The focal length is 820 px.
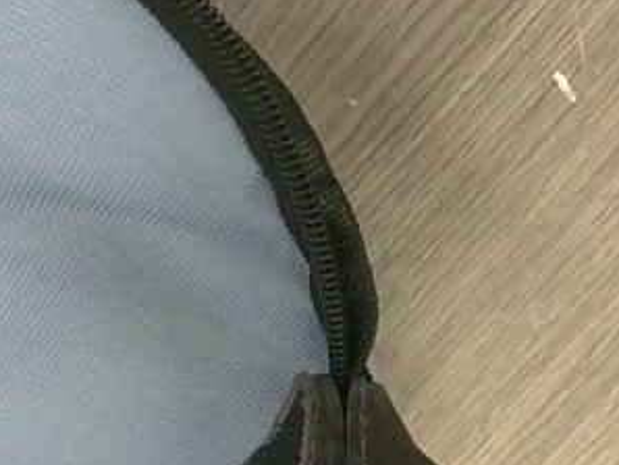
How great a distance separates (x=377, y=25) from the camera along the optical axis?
0.677 ft

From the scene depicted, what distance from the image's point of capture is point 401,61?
0.207 meters

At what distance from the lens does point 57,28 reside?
16.7 cm

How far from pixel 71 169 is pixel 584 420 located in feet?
0.484

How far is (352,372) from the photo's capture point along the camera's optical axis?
0.141 meters

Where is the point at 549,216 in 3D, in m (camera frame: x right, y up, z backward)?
(0.063, 0.004, -0.210)

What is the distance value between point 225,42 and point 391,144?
69mm

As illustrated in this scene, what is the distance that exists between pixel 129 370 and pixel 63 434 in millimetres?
27

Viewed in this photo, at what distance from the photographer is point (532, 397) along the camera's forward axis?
0.217 metres

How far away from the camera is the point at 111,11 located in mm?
164

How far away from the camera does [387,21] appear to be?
206 millimetres

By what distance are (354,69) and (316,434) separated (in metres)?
0.122

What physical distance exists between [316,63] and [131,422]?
10.4cm

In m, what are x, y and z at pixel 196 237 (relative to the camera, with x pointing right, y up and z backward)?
(-0.026, -0.001, -0.192)

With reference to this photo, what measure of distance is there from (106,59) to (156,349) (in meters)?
0.074

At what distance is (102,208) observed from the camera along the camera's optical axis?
192 millimetres

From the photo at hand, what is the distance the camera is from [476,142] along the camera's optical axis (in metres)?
0.209

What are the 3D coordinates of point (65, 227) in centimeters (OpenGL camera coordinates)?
(-5.7, 0.1, -19.5)
